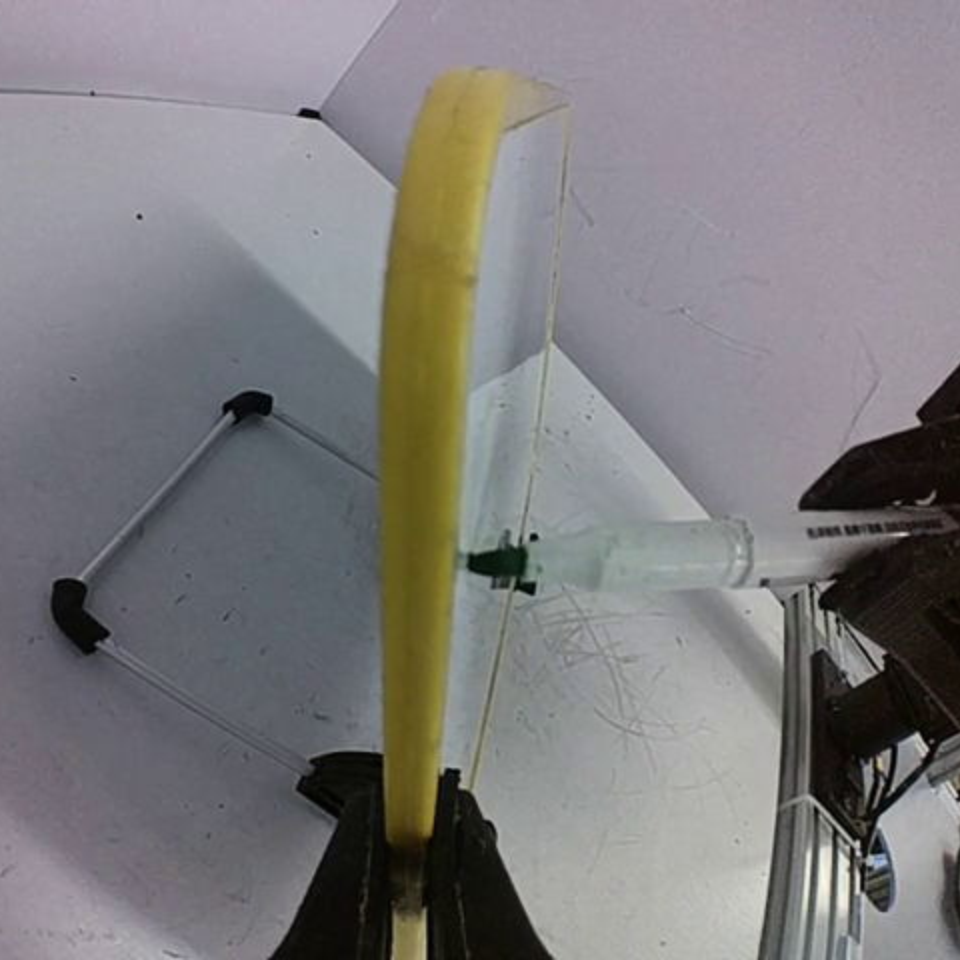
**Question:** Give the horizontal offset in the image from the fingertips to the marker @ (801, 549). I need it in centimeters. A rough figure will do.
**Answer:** Right: 5 centimeters

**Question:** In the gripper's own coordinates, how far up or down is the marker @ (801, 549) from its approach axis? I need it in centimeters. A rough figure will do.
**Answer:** Up: 4 centimeters

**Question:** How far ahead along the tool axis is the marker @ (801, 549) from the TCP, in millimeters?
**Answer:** About 7 millimeters

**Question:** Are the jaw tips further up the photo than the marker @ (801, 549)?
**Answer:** No

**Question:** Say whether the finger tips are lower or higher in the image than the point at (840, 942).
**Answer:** Higher

